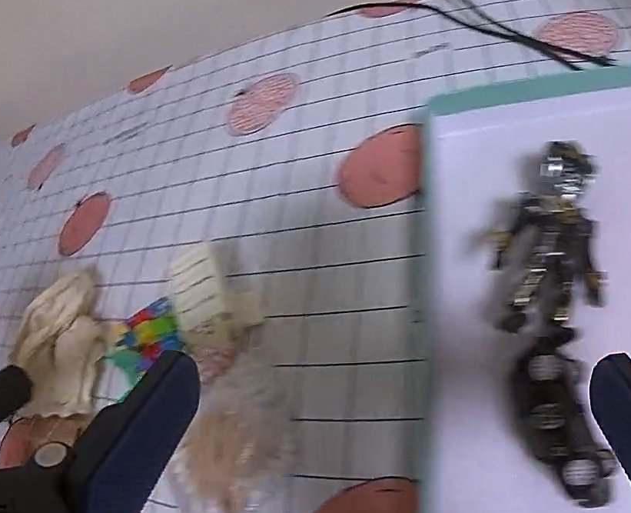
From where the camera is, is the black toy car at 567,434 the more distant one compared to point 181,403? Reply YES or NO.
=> YES
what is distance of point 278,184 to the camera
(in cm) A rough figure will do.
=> around 33 cm
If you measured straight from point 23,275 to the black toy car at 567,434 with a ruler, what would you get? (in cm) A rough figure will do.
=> around 48 cm
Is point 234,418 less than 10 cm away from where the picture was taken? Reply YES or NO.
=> NO
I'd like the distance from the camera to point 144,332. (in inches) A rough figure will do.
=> around 10 in
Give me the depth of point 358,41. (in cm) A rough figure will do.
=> around 38 cm
